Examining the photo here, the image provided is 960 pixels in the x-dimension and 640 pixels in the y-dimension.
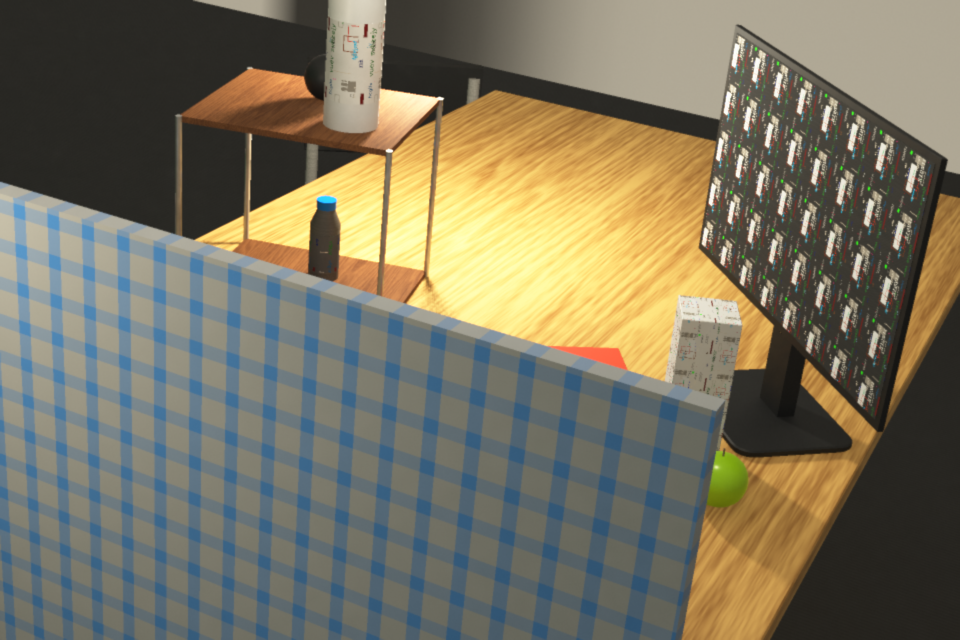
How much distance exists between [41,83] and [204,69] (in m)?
0.696

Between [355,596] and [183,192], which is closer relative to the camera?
[355,596]

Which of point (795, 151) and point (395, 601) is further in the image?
point (795, 151)

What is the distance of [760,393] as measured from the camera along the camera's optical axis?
2013mm

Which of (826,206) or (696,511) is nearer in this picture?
(696,511)

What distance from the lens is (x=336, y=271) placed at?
7.337 feet

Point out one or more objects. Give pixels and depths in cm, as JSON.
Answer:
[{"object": "bottle", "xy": [324, 240], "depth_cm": 220.1}]

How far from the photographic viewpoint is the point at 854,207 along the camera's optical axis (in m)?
1.739

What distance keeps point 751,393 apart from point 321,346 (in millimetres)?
1020

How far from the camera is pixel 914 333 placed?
2277mm

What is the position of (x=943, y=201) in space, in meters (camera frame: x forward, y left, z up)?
(2.847, -0.891, 0.228)

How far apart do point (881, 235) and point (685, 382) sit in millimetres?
291

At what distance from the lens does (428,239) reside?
2.276 metres

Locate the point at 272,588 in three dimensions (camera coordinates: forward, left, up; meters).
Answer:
(1.250, 0.175, -0.227)

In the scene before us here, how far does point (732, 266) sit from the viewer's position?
2061 millimetres

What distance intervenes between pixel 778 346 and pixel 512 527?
93.1cm

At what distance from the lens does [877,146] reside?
1.685 m

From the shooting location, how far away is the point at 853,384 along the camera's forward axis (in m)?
1.754
